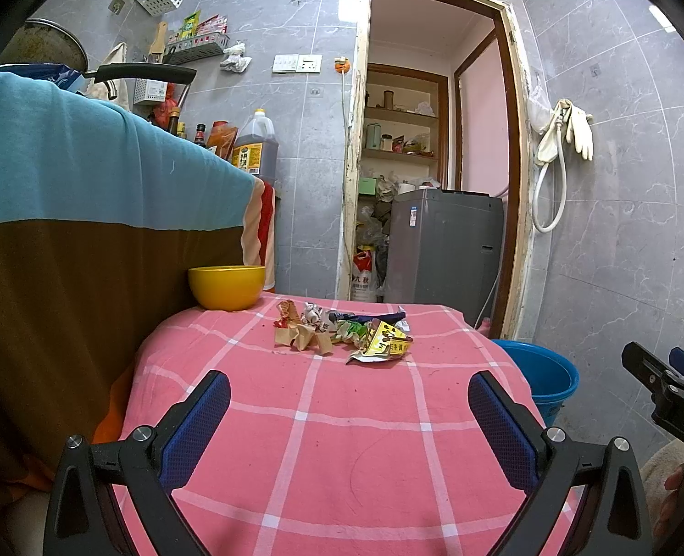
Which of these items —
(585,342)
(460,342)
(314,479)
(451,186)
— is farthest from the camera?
(451,186)

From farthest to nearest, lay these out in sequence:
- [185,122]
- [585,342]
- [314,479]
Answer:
[185,122], [585,342], [314,479]

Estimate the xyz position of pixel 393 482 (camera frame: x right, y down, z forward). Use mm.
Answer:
(34, 136, 150)

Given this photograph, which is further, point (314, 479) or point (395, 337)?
point (395, 337)

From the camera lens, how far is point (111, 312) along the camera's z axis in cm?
20.6

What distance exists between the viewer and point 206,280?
1.271 ft

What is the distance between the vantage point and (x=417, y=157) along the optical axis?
2098 mm

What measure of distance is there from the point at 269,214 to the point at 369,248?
4.173 feet

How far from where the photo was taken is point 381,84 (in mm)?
2029

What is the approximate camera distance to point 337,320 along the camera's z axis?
36.4cm

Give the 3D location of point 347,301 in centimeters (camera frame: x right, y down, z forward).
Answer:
(1.0, 4.7, 56.2)

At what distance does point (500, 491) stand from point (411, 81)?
263.2 centimetres

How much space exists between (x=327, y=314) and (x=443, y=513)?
0.989ft

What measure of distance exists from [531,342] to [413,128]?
1.918m

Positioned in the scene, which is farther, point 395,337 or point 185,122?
point 185,122

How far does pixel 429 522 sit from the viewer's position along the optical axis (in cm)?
11.6

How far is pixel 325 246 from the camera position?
0.920 meters

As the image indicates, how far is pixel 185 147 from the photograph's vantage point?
26.6 centimetres

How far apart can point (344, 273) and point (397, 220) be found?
0.796 metres

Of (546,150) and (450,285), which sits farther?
(450,285)

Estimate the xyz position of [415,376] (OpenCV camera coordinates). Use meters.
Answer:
(0.077, 0.102, 0.273)

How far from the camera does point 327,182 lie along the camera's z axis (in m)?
0.881

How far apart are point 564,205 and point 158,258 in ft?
4.060
